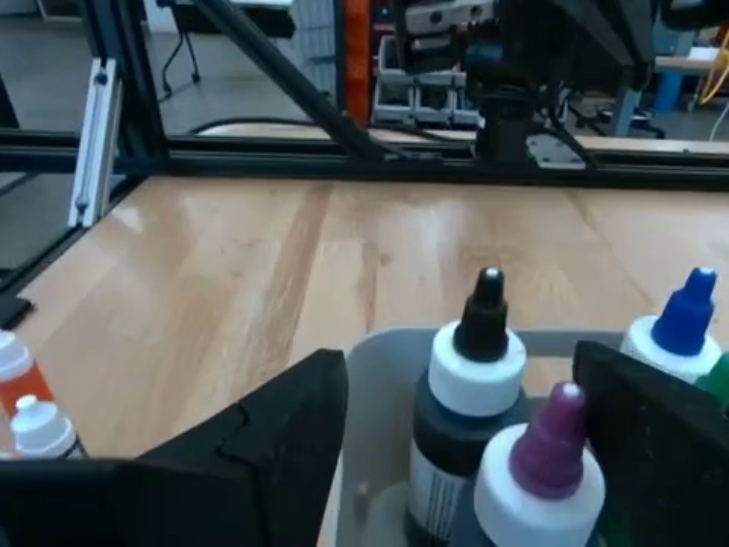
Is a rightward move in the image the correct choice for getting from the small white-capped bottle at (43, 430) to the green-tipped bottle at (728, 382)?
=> yes
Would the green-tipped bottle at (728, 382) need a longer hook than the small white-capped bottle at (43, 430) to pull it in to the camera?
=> no
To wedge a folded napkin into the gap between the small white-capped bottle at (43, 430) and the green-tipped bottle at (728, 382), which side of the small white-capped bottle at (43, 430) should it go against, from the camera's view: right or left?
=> right
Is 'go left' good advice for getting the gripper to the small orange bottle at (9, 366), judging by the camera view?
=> yes
